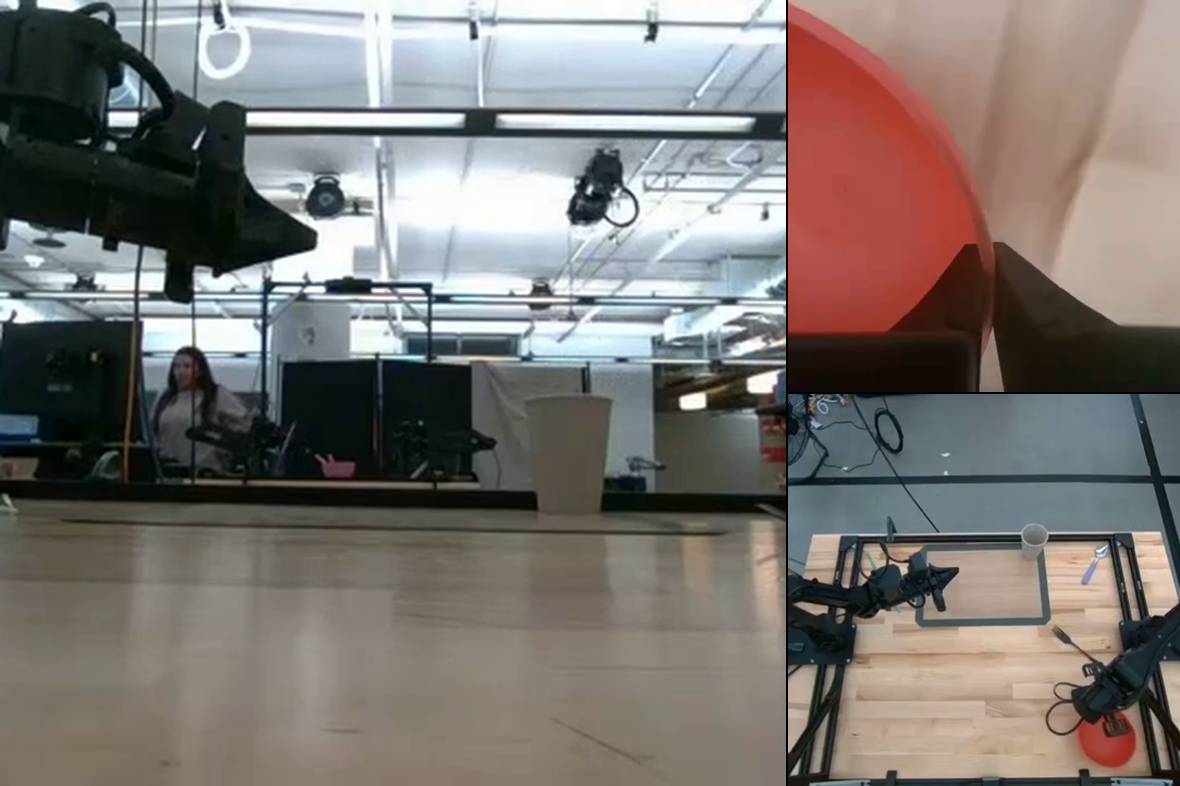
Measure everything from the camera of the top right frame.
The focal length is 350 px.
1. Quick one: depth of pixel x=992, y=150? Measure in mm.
160 millimeters
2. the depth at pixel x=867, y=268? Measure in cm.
13.6 centimeters
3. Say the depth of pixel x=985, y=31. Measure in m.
0.144 meters
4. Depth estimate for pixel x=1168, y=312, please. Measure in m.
0.174 meters
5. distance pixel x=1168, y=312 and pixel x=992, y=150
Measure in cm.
11.3 centimeters
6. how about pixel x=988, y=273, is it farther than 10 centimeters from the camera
no
